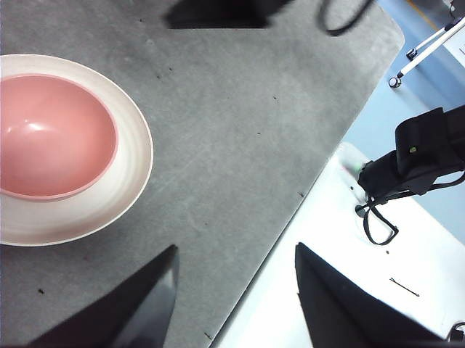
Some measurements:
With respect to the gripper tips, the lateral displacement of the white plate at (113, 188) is 11 centimeters left.
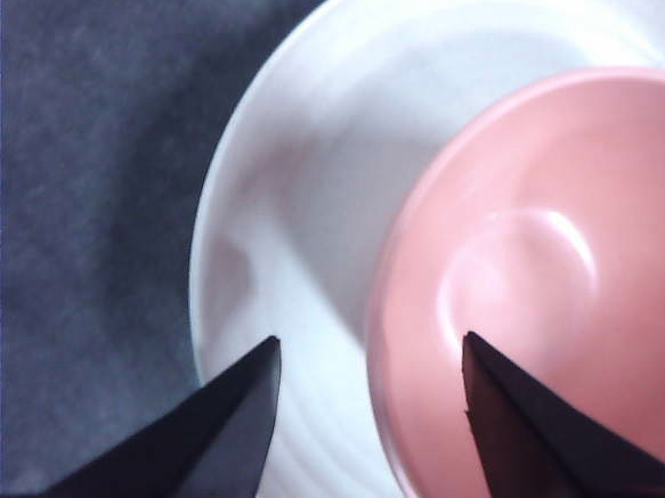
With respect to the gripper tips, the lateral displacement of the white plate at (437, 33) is 2 centimeters right.
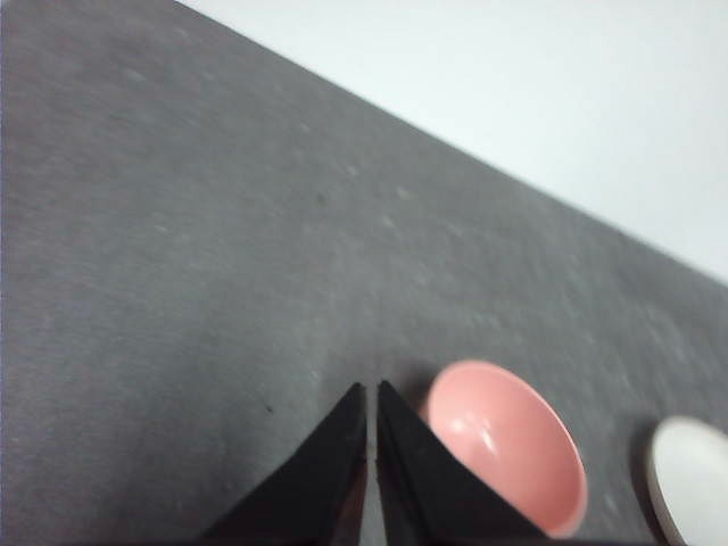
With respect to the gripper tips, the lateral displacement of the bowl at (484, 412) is 8 centimeters right.
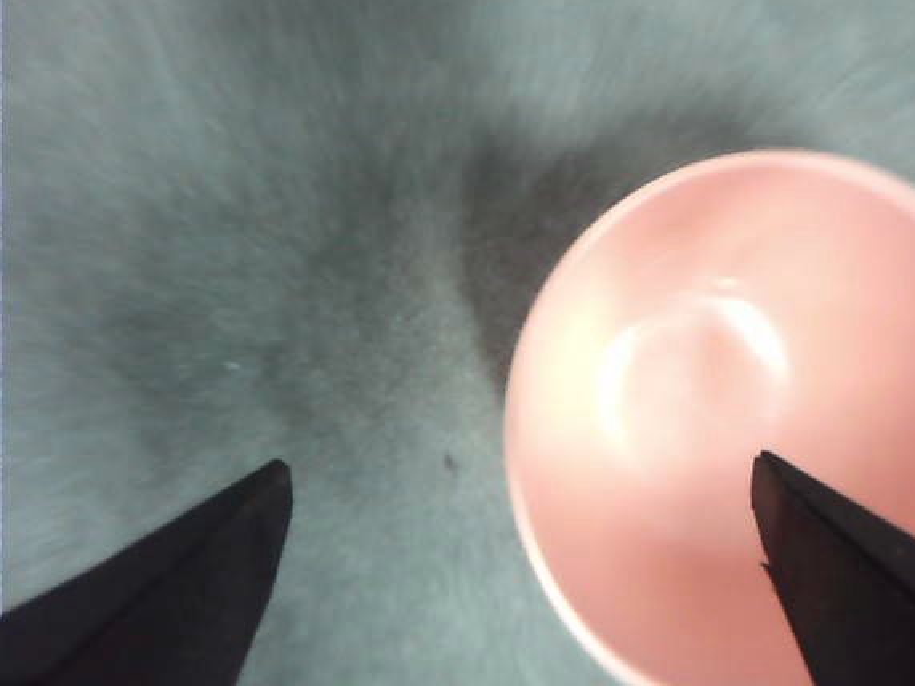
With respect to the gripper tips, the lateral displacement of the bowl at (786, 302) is 7 centimeters right.
